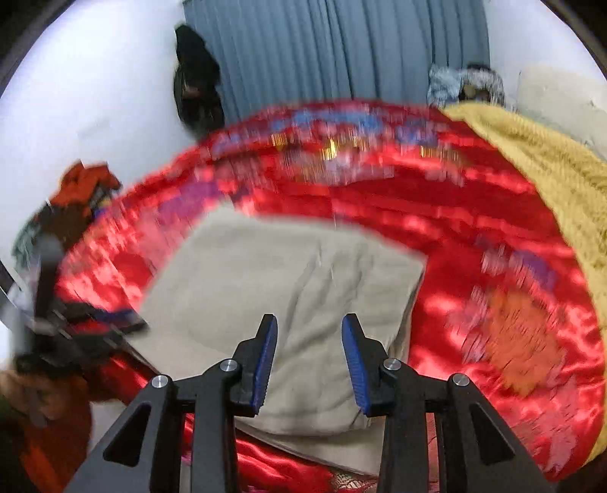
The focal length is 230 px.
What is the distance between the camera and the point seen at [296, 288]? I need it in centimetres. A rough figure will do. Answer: 20 cm
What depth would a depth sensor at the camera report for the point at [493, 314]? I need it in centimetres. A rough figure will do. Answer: 18 cm
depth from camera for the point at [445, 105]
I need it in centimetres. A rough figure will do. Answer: 143 cm
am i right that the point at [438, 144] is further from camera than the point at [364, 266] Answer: yes
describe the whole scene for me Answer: A light grey-beige piece of fabric lies on a shiny red, floral-patterned cover, with black gripper fingers with blue tips in front of it. A yellow textured cloth runs along the right side, and a blue-grey curtain hangs at the back. Another dark gripper-like device and a pile of clothes are on the left.
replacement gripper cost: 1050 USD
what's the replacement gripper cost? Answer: It costs 1050 USD.
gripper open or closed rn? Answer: The gripper is open.
